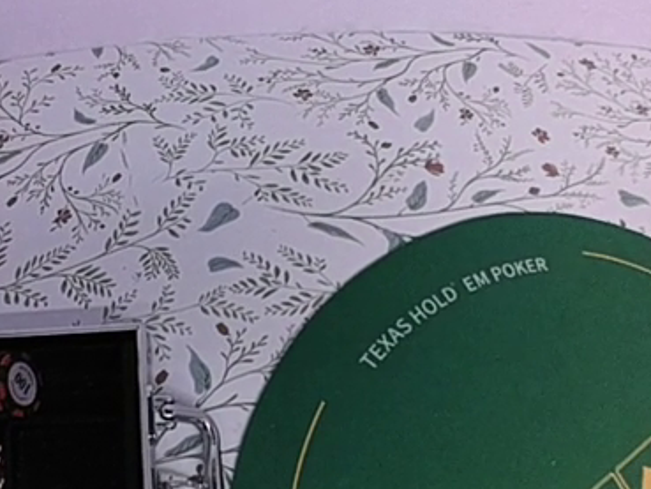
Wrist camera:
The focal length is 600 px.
(1) How far away does the spot at (454,16) sit from the point where this was shot in m?
Solution: 0.557 m
(2) Let me know the depth of the spot at (22,7). Use m.
Solution: 0.457 m
(3) The spot at (196,459) is how far from the camera in m?
Solution: 0.332 m
(4) what's the real distance the spot at (426,466) to the spot at (454,16)
Use m.
Solution: 0.422 m
(5) From the camera, how far is the spot at (450,92) in m?
Solution: 0.522 m
(6) Say whether the spot at (516,378) sits closer to the lens than the spot at (454,27) does. Write 1 for yes and 0 for no.
Solution: 1
(7) Distance from camera to the spot at (426,466): does it exceed 0.7 m? Write 1 for yes and 0 for no.
Solution: 0
(8) Could you tell me how far apart the spot at (454,27) and the spot at (516,378) really are in m?
Solution: 0.359 m
